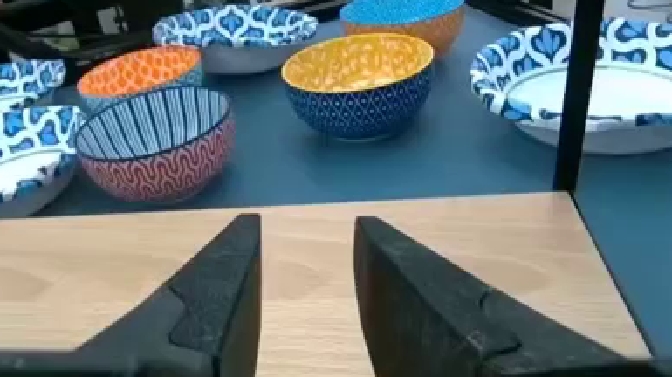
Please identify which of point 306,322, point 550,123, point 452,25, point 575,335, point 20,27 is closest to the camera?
point 575,335

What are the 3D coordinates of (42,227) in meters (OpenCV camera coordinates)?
(-0.179, 0.025, 0.328)

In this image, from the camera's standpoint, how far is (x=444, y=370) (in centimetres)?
6.9

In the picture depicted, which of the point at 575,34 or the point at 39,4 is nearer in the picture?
the point at 575,34

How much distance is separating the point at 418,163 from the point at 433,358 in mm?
352

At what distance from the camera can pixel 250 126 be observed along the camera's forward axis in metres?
0.494

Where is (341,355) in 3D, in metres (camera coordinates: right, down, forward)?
(0.001, 0.066, 0.235)

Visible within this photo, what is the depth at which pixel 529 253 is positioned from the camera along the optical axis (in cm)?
26.4

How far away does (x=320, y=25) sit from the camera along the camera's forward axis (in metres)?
0.710

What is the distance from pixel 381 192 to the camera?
393 millimetres

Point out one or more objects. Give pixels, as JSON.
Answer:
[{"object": "bowls", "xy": [156, 143]}]

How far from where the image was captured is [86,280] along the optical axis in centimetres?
28.4

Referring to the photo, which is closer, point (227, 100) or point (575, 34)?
point (575, 34)

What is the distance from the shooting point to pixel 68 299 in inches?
10.78

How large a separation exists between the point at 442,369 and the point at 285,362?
6.83 inches

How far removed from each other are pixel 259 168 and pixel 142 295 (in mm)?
181

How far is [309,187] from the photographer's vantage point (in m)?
0.405

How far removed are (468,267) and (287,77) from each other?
0.823ft
